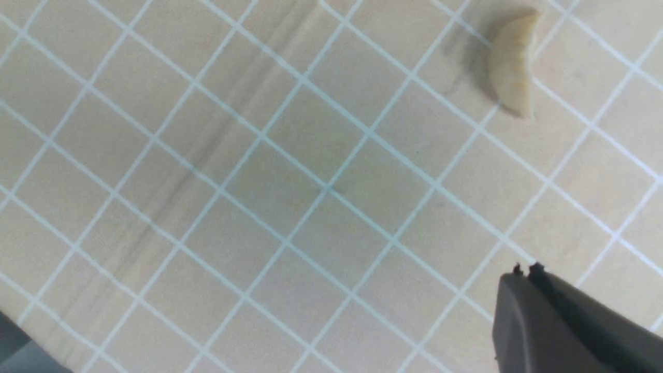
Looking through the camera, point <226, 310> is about 278 mm away.
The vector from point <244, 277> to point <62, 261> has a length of 110 mm.
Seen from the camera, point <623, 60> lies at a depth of 265 mm.
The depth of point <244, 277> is 277 mm.
